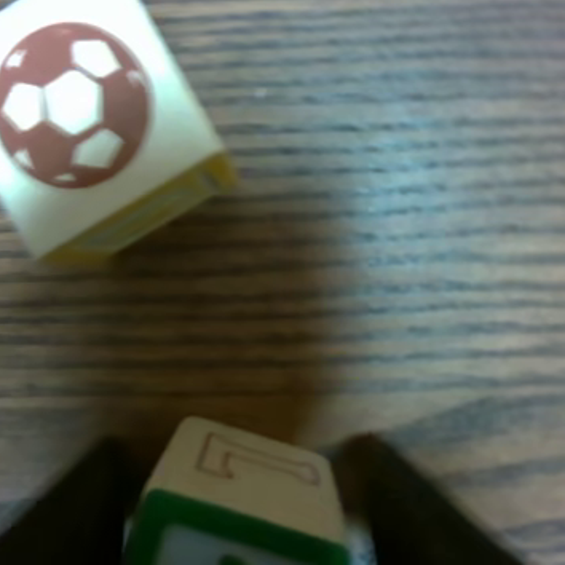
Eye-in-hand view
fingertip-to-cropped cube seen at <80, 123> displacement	left by 0.023 m, up by 0.061 m, back by 0.003 m
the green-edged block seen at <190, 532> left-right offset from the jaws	left by 0.009 m
